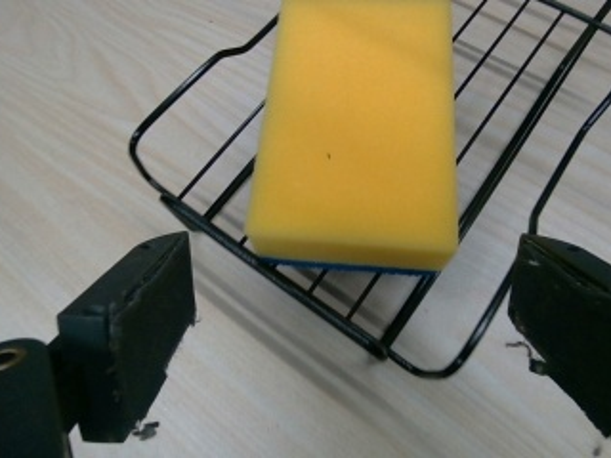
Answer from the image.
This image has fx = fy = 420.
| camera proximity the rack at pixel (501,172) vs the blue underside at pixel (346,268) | The blue underside |
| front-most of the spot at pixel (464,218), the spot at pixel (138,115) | The spot at pixel (464,218) |
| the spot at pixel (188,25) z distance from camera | 262 millimeters |
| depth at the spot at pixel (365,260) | 142 millimeters |
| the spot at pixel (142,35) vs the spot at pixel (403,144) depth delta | 120 millimeters |
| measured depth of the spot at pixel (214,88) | 242 millimeters |
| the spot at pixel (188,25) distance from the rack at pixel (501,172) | 207 millimeters |
